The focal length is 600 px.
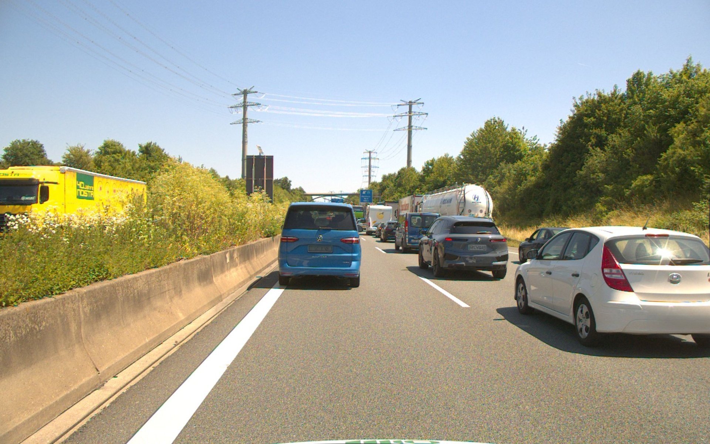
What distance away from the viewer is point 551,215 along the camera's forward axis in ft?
173

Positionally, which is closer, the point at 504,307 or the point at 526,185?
the point at 504,307

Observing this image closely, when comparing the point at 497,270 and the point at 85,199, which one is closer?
the point at 497,270

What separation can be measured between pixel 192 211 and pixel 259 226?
953 centimetres

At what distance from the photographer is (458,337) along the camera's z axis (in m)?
7.90

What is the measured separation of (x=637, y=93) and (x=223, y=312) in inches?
1968

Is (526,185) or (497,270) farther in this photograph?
(526,185)

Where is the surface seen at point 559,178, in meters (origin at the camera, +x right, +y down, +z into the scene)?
(17.97, -3.46, 53.98)

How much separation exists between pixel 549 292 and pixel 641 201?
34965mm

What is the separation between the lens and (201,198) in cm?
1097

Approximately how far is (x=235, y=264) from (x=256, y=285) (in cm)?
69

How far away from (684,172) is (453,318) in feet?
109

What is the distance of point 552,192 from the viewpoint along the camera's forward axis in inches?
2034

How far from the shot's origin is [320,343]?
24.0 feet

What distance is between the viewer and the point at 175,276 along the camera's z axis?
28.9ft

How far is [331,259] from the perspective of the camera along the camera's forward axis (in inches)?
512

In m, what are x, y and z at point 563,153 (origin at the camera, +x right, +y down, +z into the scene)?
(18.20, -5.53, 53.57)

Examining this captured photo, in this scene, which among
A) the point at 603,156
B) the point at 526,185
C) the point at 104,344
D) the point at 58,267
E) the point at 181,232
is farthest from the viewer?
the point at 526,185

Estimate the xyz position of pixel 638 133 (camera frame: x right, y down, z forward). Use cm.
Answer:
(2154, -627, 4628)

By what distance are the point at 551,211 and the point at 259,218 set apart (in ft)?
124

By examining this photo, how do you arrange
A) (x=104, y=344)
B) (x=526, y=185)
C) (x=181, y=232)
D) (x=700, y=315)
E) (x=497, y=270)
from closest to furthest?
(x=104, y=344), (x=700, y=315), (x=181, y=232), (x=497, y=270), (x=526, y=185)

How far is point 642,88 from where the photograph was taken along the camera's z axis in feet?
168

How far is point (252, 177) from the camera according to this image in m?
27.7
